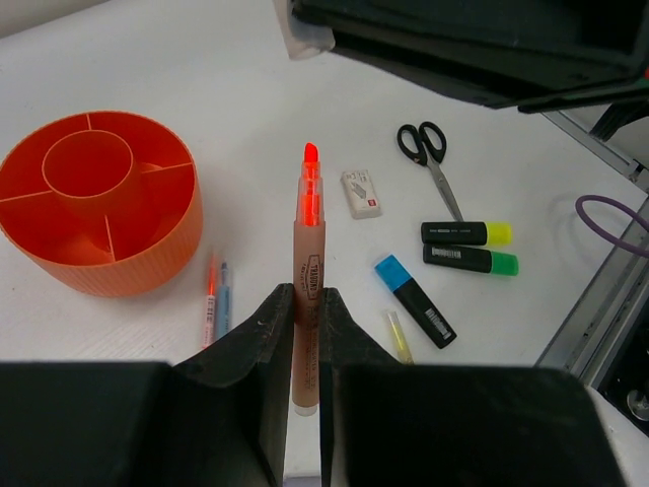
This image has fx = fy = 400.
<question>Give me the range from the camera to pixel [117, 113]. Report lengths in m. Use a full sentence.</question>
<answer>The estimated depth of pixel [117, 113] from the camera is 0.343 m.</answer>
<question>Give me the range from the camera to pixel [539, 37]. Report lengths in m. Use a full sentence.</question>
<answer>The estimated depth of pixel [539, 37] from the camera is 0.093 m.</answer>
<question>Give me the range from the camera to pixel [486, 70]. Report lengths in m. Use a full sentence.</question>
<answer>The estimated depth of pixel [486, 70] from the camera is 0.115 m.</answer>
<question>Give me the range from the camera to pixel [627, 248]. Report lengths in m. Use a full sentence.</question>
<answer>The estimated depth of pixel [627, 248] from the camera is 0.479 m.</answer>
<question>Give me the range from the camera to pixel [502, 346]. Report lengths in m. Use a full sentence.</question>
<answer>The estimated depth of pixel [502, 346] from the camera is 0.404 m.</answer>
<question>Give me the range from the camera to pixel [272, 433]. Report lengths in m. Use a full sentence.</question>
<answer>The estimated depth of pixel [272, 433] from the camera is 0.089 m.</answer>
